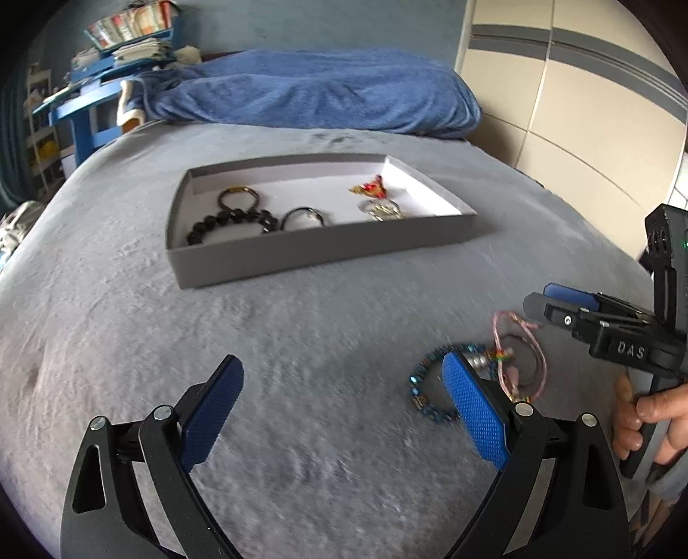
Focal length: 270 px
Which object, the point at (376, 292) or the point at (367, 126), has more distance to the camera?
It's the point at (367, 126).
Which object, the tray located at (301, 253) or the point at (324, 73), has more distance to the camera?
It's the point at (324, 73).
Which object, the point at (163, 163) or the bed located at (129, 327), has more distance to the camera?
It's the point at (163, 163).
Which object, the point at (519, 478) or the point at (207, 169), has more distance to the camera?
It's the point at (207, 169).
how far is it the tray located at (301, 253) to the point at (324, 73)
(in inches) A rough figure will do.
It's about 39 inches.
